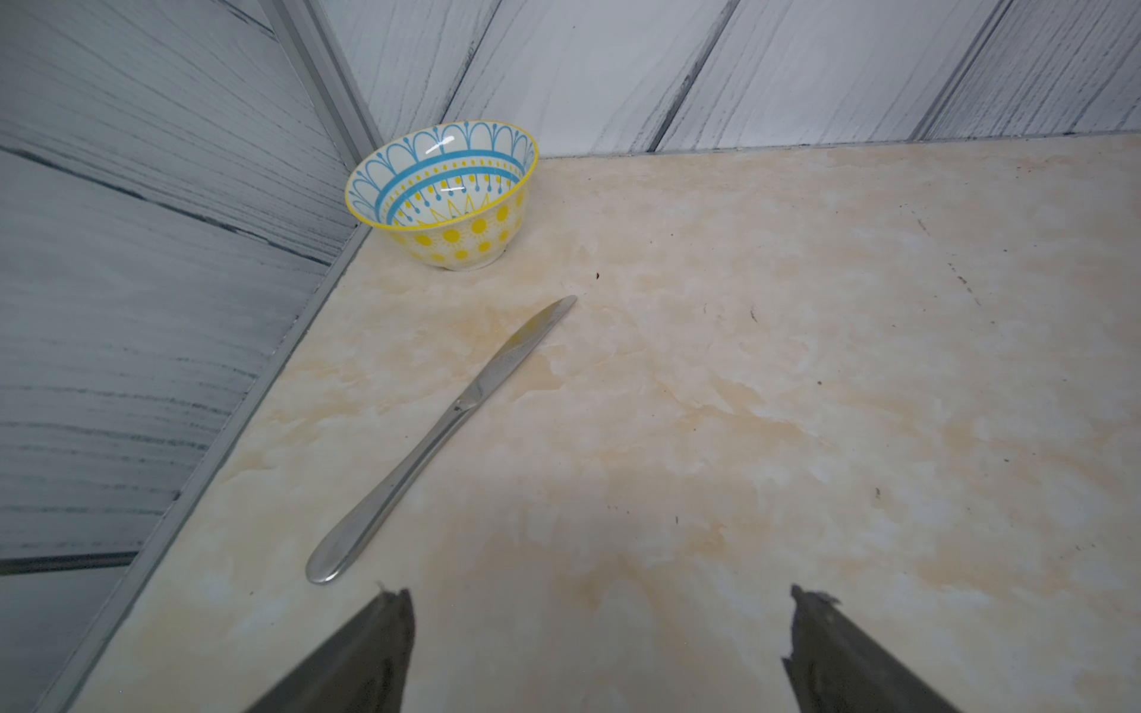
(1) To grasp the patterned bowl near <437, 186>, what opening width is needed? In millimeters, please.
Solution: 116
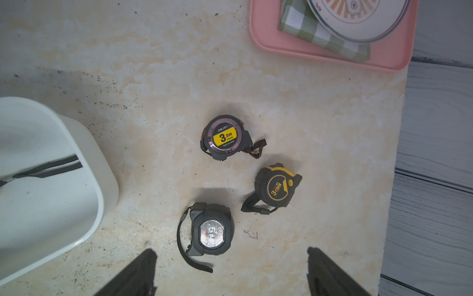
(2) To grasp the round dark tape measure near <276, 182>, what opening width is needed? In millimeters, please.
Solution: 61
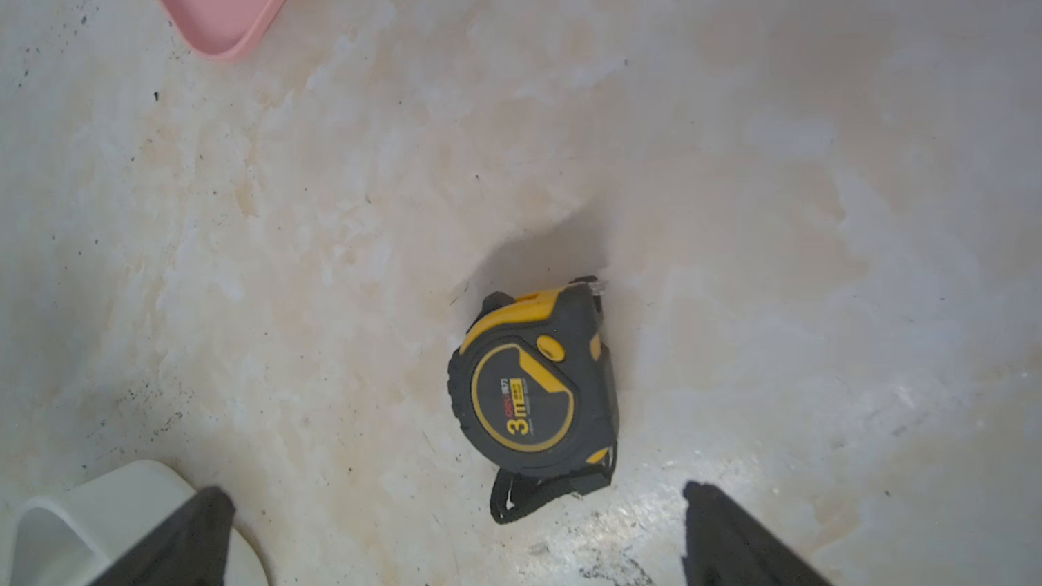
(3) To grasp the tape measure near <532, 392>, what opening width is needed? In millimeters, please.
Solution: 60
